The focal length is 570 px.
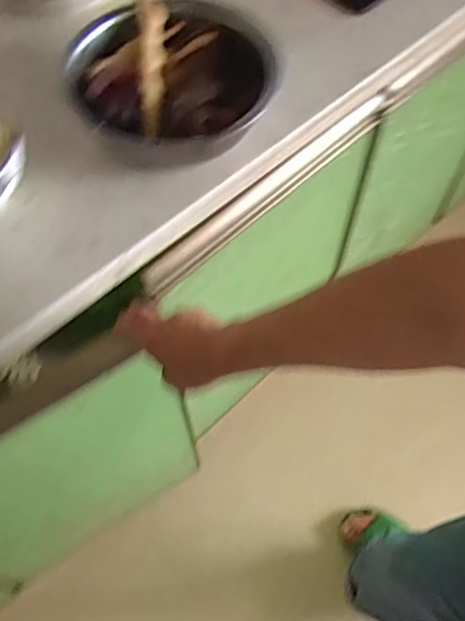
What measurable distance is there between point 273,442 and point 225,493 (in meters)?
0.139

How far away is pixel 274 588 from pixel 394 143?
2.793ft

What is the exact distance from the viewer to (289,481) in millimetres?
1170

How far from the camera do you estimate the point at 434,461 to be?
3.798 feet

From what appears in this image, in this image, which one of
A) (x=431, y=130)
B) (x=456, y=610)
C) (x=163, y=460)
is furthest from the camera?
(x=163, y=460)

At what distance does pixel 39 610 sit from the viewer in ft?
3.529

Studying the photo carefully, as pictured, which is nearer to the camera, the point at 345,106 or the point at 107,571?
the point at 345,106

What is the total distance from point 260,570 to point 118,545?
0.284 meters

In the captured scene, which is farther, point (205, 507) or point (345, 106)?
point (205, 507)

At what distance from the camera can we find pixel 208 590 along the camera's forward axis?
3.664ft

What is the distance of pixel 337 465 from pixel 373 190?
0.558m

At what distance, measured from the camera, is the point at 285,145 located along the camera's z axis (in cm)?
63.1

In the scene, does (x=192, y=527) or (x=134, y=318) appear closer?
(x=134, y=318)

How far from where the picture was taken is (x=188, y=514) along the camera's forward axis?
1.136m

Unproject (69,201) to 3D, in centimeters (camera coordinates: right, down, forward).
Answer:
(-16.7, -11.1, 58.0)

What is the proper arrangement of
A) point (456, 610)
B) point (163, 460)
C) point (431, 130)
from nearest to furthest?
point (456, 610)
point (431, 130)
point (163, 460)

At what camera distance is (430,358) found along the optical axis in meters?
0.358

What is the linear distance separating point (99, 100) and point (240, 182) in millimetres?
166

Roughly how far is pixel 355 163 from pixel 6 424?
1.921 ft

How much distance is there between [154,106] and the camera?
1.948 feet

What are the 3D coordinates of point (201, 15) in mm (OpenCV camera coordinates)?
(-34, -326, 630)

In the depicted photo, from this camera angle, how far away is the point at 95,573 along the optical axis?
110.9cm

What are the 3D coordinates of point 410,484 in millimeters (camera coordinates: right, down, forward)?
(359, 352, 1166)
